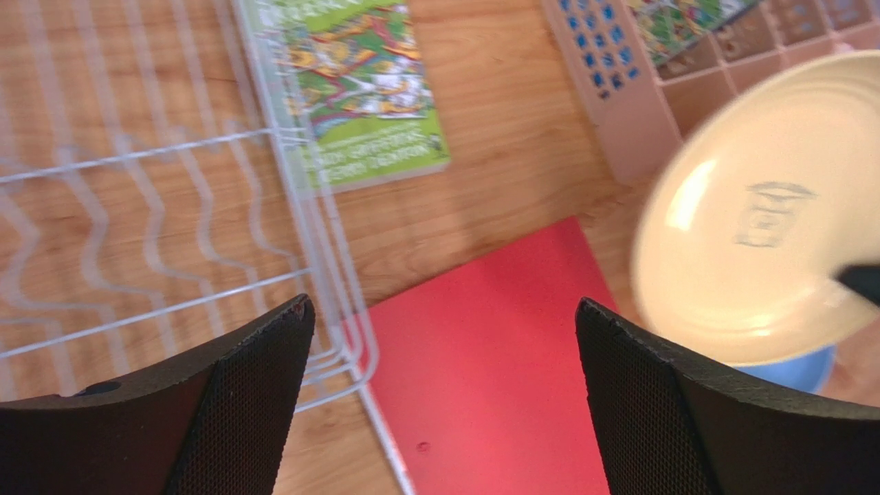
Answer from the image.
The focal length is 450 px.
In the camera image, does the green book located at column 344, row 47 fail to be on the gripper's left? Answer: no
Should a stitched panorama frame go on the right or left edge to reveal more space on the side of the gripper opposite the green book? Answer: right
